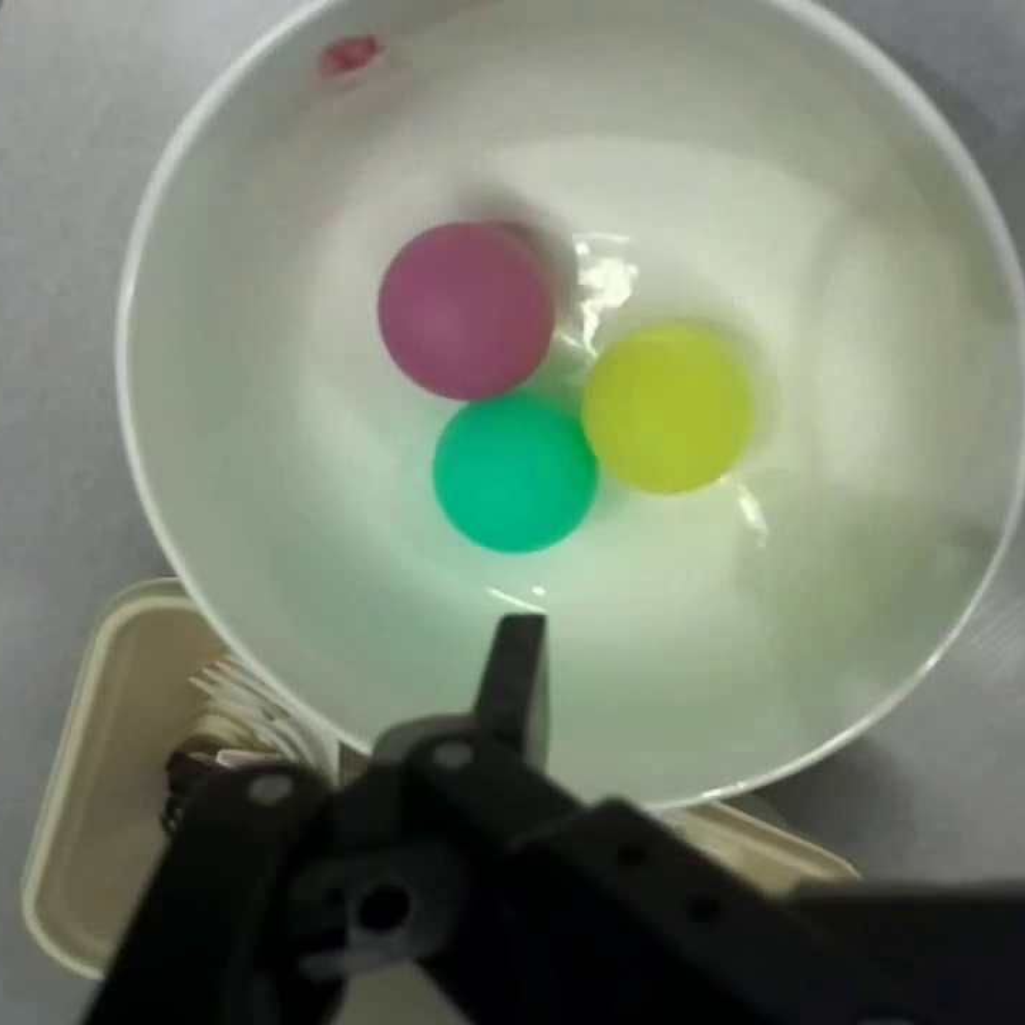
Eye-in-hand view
**Question:** When the pink ball at pixel <466, 311> is moved to the white bowl at pixel <306, 469>, does it go right or left in the photo?
**Answer:** Left

**Question:** Compared with the green ball at pixel <514, 474>, which side is the white bowl at pixel <306, 469> on in the image, left or right?
**Answer:** Left

**Question:** Compared with the yellow ball at pixel <666, 407>, is the white bowl at pixel <306, 469> on the right or the left in the picture?
**Answer:** Left

